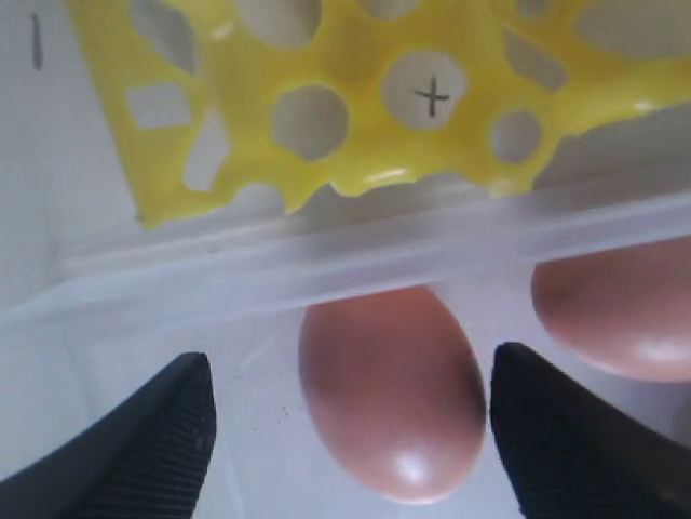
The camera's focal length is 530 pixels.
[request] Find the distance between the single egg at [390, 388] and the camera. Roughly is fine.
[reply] 11 cm
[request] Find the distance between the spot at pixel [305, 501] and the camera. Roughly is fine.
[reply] 17 cm
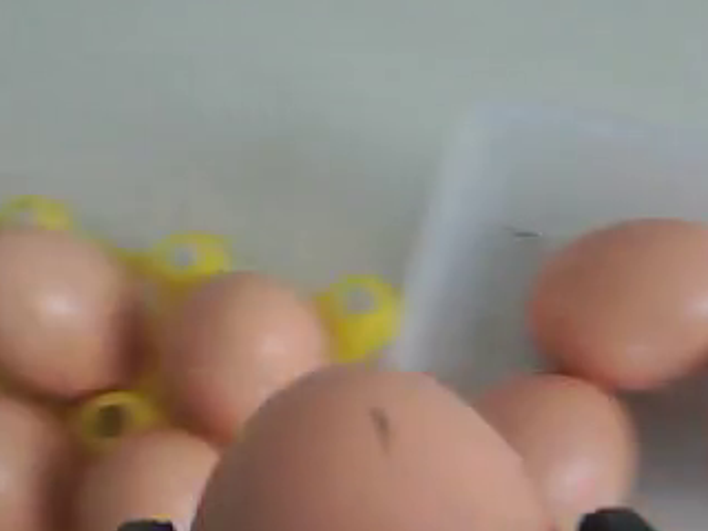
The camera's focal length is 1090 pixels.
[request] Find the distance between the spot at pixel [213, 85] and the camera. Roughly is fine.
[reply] 37 cm
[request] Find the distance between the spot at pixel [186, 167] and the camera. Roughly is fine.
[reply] 36 cm
